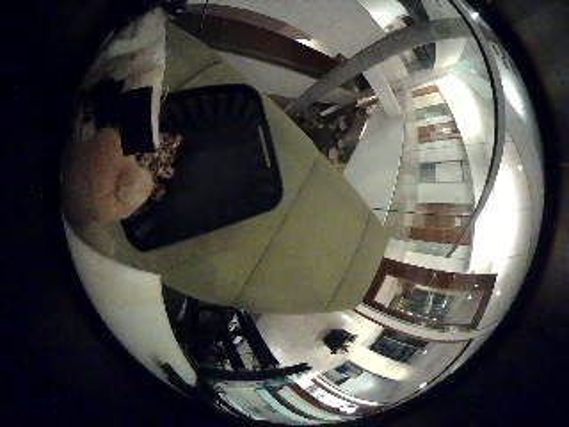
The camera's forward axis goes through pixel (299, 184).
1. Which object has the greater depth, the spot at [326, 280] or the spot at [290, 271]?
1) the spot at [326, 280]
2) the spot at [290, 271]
1)
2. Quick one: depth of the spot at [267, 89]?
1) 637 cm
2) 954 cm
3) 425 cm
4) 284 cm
3)
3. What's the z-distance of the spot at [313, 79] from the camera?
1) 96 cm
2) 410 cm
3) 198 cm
2)
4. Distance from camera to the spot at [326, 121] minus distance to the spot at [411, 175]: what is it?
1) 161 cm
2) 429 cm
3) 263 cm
2)
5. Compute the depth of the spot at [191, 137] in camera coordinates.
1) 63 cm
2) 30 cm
2)
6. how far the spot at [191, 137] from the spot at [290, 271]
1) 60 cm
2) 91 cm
1)
